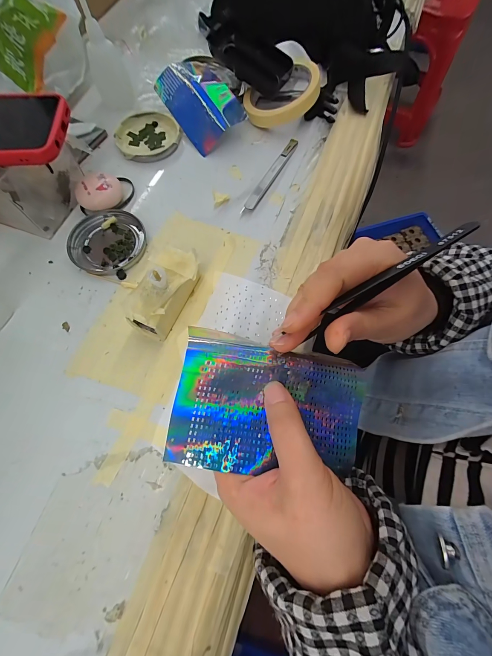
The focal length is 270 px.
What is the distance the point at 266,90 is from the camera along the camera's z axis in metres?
0.356

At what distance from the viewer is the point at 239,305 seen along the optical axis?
27.1 centimetres

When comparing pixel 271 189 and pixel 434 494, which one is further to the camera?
pixel 271 189

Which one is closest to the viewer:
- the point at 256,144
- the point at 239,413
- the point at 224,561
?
the point at 239,413

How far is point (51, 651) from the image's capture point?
182mm

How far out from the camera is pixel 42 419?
0.233 m

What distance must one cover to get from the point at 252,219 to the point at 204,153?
0.392 ft

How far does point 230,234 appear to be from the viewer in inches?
11.90

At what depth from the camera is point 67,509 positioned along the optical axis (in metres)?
0.210

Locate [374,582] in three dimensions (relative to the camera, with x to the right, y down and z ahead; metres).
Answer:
(0.057, 0.113, 0.121)

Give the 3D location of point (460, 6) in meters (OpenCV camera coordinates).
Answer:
(0.905, -1.358, 1.150)

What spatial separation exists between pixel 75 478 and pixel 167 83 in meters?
0.456

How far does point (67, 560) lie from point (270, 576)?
6.16 inches

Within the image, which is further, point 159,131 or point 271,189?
point 159,131

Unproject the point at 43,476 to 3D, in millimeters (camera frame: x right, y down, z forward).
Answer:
(-162, 119, 218)

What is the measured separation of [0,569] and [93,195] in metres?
0.332

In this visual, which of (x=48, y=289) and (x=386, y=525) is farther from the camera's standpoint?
(x=48, y=289)

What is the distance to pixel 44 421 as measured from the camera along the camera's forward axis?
0.761 feet

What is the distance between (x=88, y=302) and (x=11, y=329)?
7.4 centimetres

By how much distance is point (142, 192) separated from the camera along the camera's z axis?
1.053 feet

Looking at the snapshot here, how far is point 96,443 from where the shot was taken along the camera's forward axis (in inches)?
8.91

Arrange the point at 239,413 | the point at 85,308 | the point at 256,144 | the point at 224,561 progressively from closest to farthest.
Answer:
the point at 239,413
the point at 224,561
the point at 85,308
the point at 256,144

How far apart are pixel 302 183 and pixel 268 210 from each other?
0.193 feet
